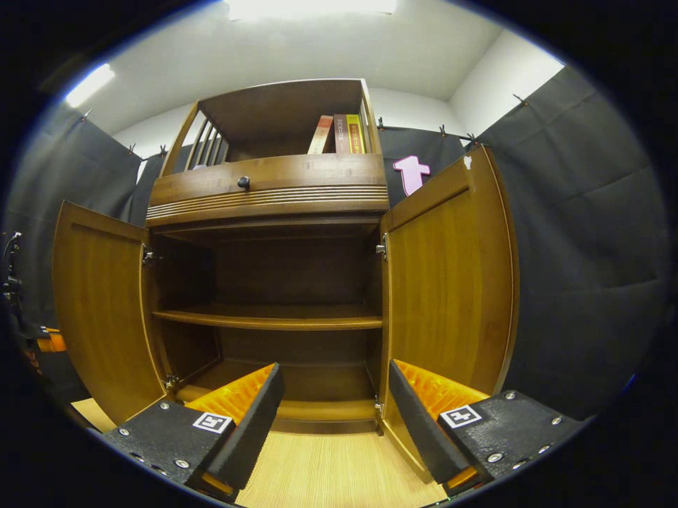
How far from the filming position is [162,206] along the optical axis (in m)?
0.420

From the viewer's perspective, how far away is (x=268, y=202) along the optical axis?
42.6cm

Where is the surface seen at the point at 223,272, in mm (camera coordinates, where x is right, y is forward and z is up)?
(-446, 792, -81)

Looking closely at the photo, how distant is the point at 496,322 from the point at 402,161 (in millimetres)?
1082

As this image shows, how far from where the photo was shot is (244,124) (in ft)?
2.509

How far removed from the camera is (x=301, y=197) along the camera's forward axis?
42.9cm

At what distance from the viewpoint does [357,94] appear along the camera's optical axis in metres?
0.636

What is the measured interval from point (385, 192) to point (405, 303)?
24.8 centimetres

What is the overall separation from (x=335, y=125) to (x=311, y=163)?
13.31 inches

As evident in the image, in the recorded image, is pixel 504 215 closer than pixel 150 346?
Yes

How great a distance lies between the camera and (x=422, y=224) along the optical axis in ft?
0.948

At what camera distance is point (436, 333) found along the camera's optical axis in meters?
0.243

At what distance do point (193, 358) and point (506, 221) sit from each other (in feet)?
2.801

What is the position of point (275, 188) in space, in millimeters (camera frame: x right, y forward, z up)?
(-129, 432, 152)

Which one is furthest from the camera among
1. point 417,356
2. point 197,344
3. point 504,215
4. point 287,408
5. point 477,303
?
point 197,344

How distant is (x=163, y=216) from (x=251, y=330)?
23.28 inches

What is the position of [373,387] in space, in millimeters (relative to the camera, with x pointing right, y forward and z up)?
(114, 574, -462)

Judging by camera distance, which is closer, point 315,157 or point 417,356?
point 417,356

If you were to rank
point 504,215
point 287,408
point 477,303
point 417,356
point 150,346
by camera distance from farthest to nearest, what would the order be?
1. point 287,408
2. point 150,346
3. point 417,356
4. point 477,303
5. point 504,215

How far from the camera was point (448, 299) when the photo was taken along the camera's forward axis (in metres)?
0.229

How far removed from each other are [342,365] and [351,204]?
697 mm

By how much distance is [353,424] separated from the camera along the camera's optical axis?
0.438 metres
